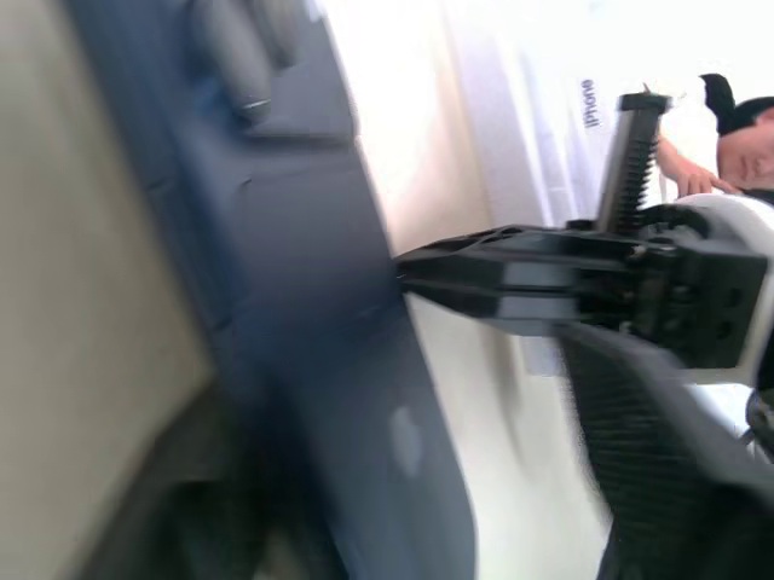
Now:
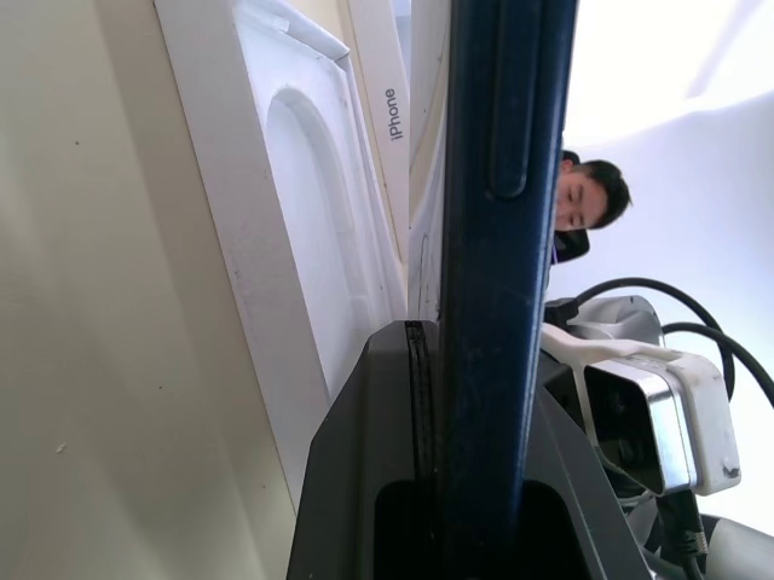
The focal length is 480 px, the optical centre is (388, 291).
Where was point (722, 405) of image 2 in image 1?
out of view
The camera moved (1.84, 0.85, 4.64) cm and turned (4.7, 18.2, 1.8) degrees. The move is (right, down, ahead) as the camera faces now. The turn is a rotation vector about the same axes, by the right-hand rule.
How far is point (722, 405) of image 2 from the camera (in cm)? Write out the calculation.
Match in image 1: out of view, so can't triangulate
Depth by eye ≈ 14.5 cm
